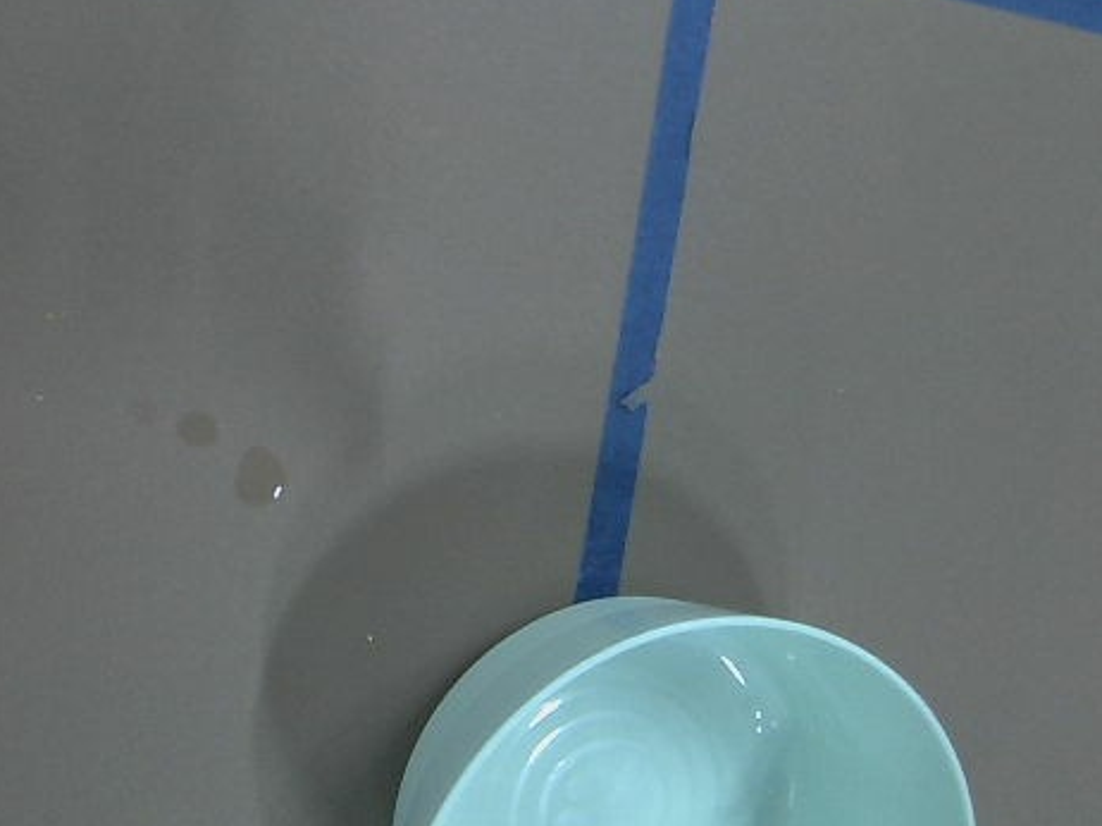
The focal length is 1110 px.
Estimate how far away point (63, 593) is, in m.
0.215
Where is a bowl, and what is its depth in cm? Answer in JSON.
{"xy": [635, 741], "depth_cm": 24.2}
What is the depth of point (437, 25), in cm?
22.1
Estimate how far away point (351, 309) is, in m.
0.223
